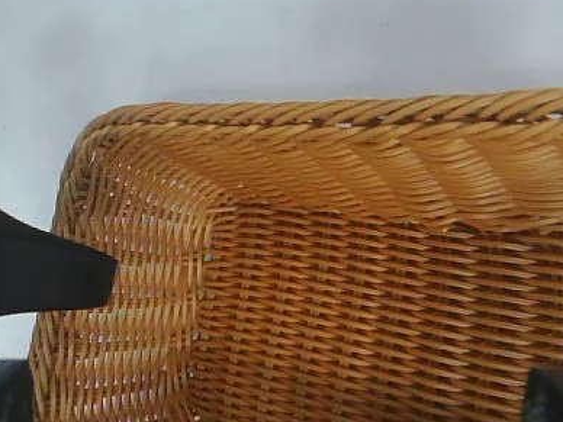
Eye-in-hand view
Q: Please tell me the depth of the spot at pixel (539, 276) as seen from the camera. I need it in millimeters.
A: 285 mm
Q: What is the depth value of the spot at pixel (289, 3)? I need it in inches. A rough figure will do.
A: 15 in
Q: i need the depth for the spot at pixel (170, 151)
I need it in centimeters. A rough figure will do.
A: 34 cm
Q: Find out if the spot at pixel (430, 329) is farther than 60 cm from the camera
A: no
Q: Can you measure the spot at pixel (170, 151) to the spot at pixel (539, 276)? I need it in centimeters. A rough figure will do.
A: 16 cm
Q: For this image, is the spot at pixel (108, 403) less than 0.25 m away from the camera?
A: no
